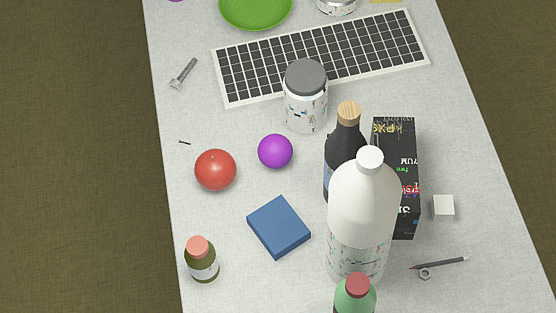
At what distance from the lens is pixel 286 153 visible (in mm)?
1118

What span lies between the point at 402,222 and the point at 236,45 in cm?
44.5

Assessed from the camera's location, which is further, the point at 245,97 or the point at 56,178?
the point at 56,178

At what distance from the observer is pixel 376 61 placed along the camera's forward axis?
1.232m

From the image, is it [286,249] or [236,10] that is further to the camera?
[236,10]

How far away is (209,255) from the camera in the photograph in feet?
3.309

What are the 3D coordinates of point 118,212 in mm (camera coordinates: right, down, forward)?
(-421, 147, 1924)

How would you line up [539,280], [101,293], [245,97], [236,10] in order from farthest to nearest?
[101,293], [236,10], [245,97], [539,280]

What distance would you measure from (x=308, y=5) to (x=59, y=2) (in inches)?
49.28

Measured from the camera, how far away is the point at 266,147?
1115 mm

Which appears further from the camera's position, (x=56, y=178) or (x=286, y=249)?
(x=56, y=178)

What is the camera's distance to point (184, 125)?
3.948 feet

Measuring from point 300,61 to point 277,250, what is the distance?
0.288 m

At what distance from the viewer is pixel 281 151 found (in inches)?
43.83

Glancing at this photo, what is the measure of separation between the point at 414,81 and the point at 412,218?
301 mm

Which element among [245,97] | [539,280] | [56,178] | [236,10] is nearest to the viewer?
[539,280]

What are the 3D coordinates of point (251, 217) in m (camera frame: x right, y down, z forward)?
(-0.040, 0.091, 1.087)

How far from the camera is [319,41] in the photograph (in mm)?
1259

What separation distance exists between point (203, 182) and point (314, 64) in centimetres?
24.6

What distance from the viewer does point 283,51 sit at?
1.255 m

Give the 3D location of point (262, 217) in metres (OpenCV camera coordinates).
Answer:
(-0.023, 0.091, 1.087)

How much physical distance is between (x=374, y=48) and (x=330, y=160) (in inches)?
12.86

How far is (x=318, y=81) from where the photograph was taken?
1.091 metres
